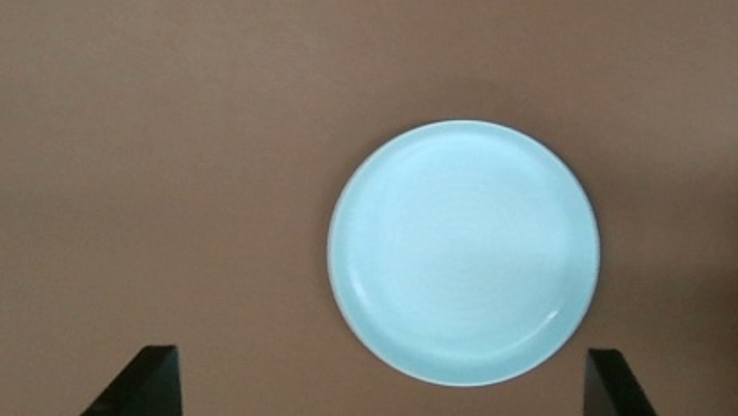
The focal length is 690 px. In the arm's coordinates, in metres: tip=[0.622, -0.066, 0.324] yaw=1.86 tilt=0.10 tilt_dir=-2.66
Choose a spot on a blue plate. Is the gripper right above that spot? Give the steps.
Blue plate: at (464, 245)
Going straight down, the gripper lands at: (421, 219)
Error right in the image ≈ 0.031 m
Error up in the image ≈ -0.020 m
Image right, in the arm's axes = (cos(yaw), sin(yaw)) = (cos(1.86), sin(1.86)) = (-0.285, 0.958)
Image up, in the arm's axes = (-sin(yaw), cos(yaw)) = (-0.958, -0.285)
Move = error right × image right + error up × image up = 0.031 × (-0.285, 0.958) + (-0.020) × (-0.958, -0.285) = (0.010, 0.035) m
New position = tip + move = (0.622, -0.066) + (0.010, 0.035) = (0.632, -0.031) m
Distance to move = √(0.010² + 0.035²) = 0.036 m
Lined up (within 0.02 m)? 0.036 ≥ 0.02, so no
